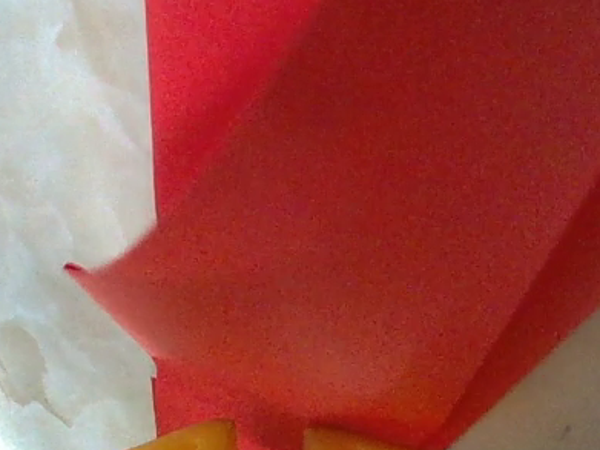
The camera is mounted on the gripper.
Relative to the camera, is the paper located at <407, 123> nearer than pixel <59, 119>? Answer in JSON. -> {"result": true}
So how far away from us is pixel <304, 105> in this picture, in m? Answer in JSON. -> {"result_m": 0.069}
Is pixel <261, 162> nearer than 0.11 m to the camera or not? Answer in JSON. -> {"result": true}
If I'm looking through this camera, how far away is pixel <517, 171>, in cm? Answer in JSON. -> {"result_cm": 5.9}
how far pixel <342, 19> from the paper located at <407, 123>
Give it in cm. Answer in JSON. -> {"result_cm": 1.3}
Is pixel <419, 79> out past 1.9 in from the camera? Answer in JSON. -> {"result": true}
